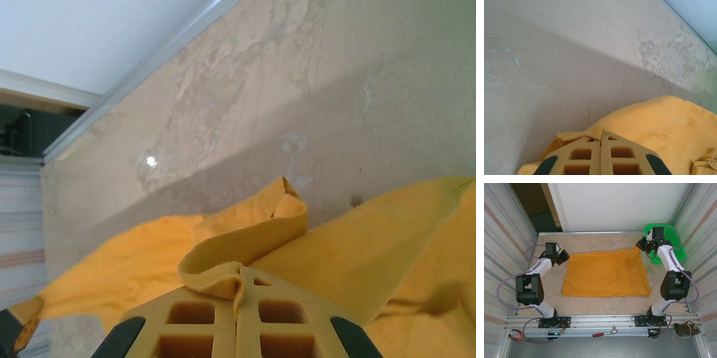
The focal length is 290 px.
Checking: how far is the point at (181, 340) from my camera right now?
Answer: The depth is 0.059 meters.
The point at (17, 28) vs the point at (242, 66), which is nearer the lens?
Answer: The point at (242, 66) is the nearer one.
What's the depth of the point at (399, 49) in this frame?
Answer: The point at (399, 49) sits about 0.239 meters away.
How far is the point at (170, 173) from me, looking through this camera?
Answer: The point at (170, 173) sits about 0.425 meters away.
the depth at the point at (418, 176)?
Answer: 0.227 meters.
